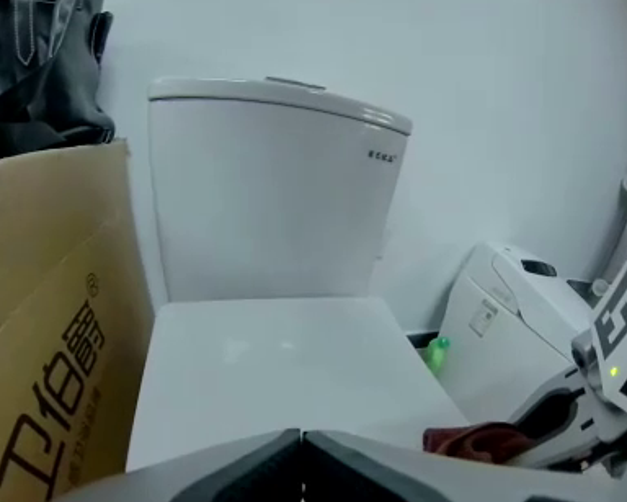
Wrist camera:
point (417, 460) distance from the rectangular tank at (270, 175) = 326 millimetres
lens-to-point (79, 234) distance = 252 millimetres
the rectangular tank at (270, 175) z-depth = 324 millimetres
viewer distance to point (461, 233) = 753 millimetres
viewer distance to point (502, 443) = 136 millimetres
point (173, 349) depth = 243 millimetres
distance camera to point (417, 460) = 60 millimetres
